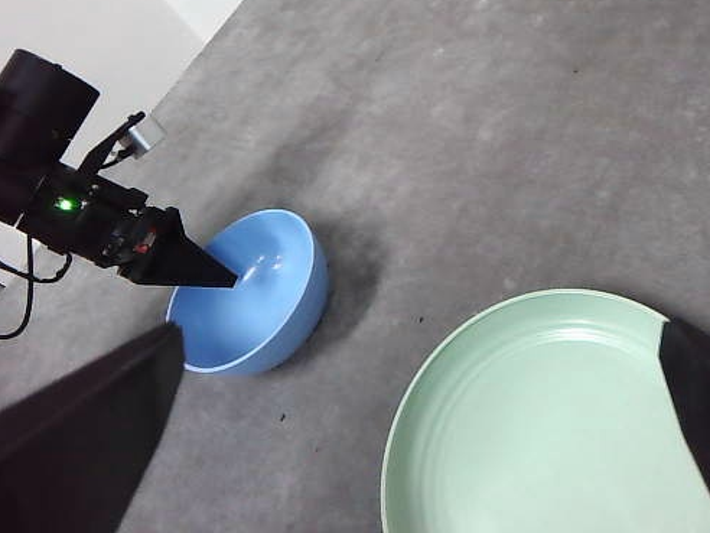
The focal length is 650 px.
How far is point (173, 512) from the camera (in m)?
0.461
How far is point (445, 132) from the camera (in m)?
0.568
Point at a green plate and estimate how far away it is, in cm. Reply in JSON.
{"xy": [536, 423], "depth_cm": 37.6}
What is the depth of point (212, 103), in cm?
79.7
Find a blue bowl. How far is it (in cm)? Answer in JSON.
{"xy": [241, 330], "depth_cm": 51.6}
